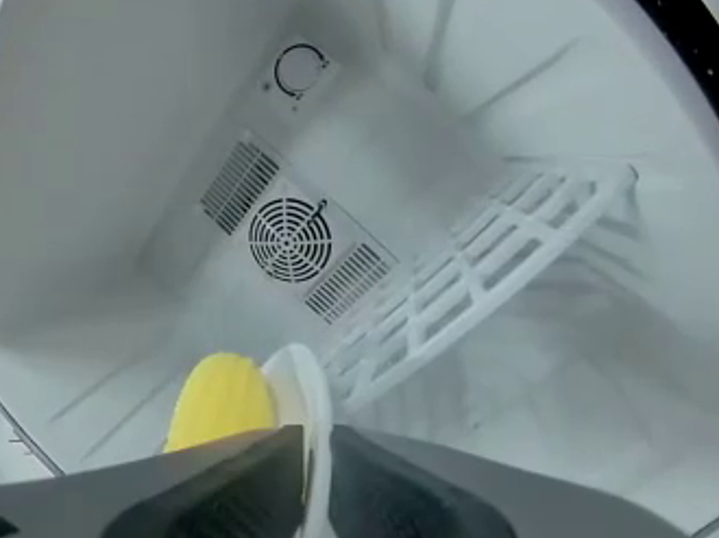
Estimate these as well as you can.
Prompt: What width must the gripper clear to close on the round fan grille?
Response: 0.080 meters.

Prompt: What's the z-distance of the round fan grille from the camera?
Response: 0.306 meters.

